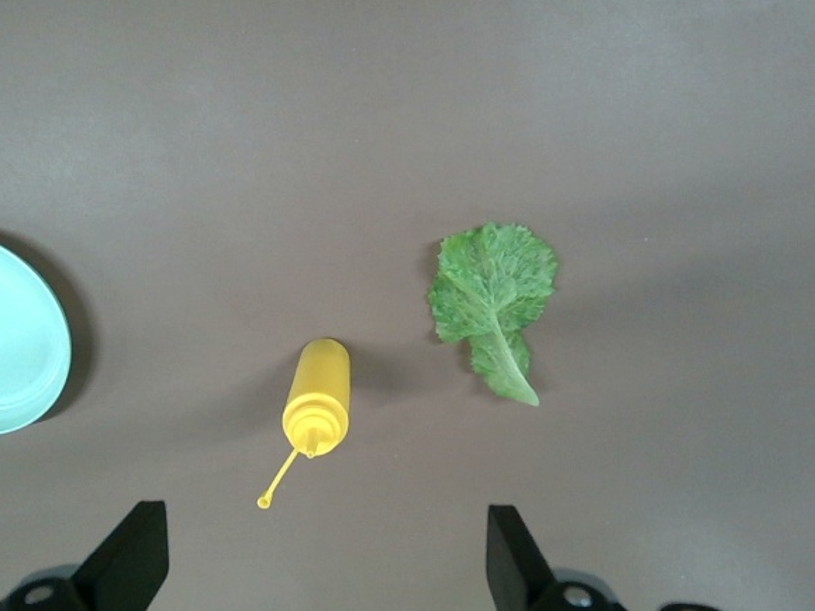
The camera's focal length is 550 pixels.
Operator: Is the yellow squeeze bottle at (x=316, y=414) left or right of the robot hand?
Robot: To reach the yellow squeeze bottle at (x=316, y=414), the hand has to go left.
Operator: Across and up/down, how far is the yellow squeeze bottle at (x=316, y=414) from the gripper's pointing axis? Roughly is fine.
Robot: To center the yellow squeeze bottle at (x=316, y=414) on the tool axis, the gripper moves 0.02 meters left and 0.03 meters down.
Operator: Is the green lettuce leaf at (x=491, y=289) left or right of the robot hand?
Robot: To reach the green lettuce leaf at (x=491, y=289), the hand has to go right.
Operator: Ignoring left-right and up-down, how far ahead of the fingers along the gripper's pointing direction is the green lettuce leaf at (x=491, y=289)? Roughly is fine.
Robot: The approach depth from the fingertips to the green lettuce leaf at (x=491, y=289) is about 0.33 meters.
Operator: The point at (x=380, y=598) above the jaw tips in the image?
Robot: No.
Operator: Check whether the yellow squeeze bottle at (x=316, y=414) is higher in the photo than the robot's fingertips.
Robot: Yes.
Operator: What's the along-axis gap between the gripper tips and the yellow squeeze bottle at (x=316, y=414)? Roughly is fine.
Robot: The approach-axis offset between the TCP and the yellow squeeze bottle at (x=316, y=414) is 0.22 meters.
